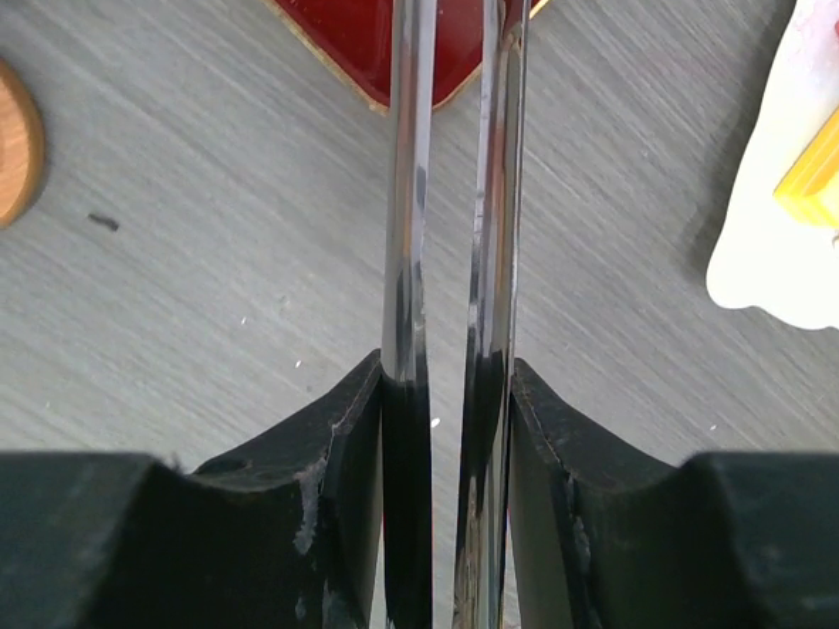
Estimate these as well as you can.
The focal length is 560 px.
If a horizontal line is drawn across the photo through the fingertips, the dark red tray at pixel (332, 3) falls above it.
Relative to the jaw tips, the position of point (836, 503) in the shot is lower.
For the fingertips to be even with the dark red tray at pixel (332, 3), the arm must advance 0.18 m.
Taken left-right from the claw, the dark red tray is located 0.05 m left.
